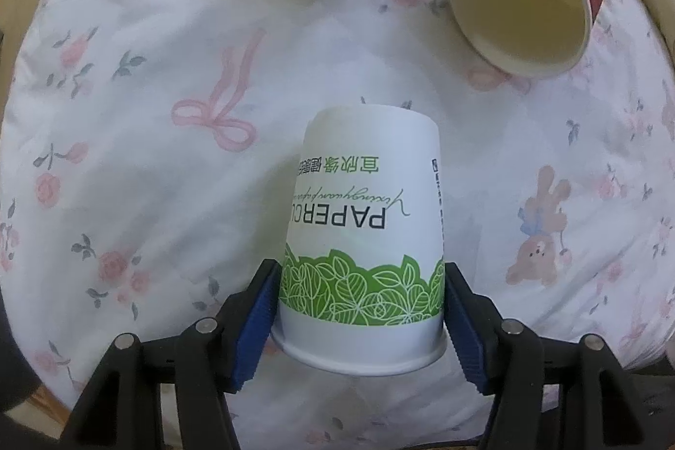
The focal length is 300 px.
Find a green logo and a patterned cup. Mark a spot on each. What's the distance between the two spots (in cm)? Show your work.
Green logo: pixel (330, 288), depth ≈ 8.3 cm
Patterned cup: pixel (360, 305), depth ≈ 8.0 cm
Offset in the image plane ≈ 1.0 cm
Depth offset = 8.3 - 8.0 = 0.3 cm
Total distance = √(offset in the image plane² + depth offset²) = √(1.0² + 0.3²) = 1.0 cm
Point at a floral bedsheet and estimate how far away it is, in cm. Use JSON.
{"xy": [174, 70], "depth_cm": 12.3}
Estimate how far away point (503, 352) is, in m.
0.064
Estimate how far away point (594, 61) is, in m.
0.177
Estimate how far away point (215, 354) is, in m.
0.064
